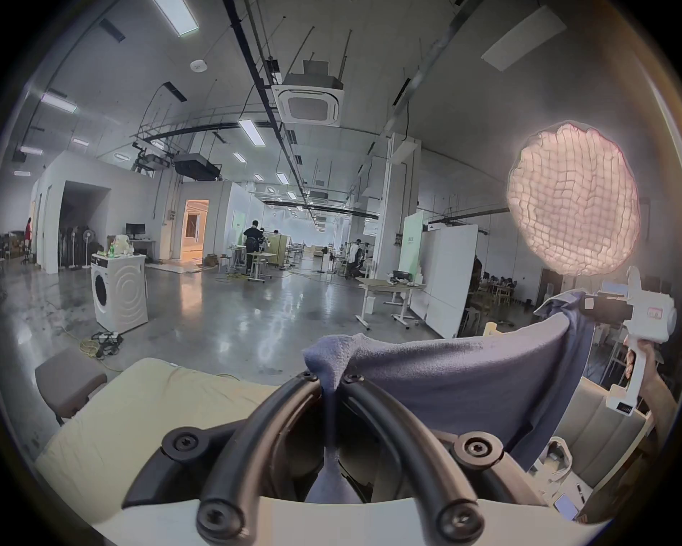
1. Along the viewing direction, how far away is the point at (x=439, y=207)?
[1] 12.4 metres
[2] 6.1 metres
[2] 6.1 metres
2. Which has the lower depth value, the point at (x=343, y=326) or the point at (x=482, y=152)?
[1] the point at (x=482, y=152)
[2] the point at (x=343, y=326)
[2] the point at (x=343, y=326)
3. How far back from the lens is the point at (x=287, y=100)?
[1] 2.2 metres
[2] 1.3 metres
[1] 2.2 metres
